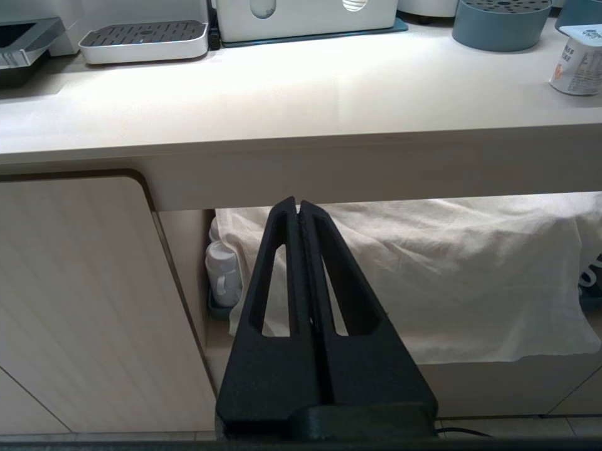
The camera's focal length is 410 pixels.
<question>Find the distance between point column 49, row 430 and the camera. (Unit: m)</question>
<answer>The z-distance from the camera to point column 49, row 430 is 1.028 m.</answer>
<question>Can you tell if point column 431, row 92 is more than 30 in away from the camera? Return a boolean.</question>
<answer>False</answer>
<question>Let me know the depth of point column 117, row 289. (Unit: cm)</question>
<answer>Relative to the camera, point column 117, row 289 sits at a depth of 59.8 cm.</answer>
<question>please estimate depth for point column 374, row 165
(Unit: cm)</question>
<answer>Point column 374, row 165 has a depth from the camera of 48.1 cm.</answer>
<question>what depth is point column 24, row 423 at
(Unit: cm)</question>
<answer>The estimated depth of point column 24, row 423 from the camera is 98.5 cm.</answer>
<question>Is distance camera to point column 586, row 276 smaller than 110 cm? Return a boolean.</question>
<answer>True</answer>
